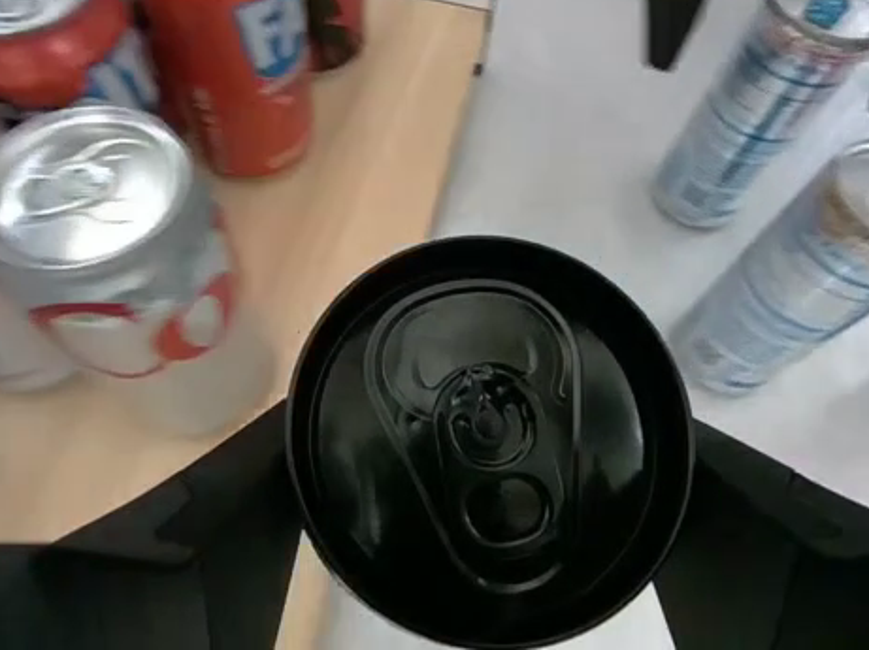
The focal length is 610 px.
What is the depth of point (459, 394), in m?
0.088
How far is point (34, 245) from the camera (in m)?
0.149
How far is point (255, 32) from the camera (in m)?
0.237
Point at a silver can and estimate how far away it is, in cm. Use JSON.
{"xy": [98, 255], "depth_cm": 14.9}
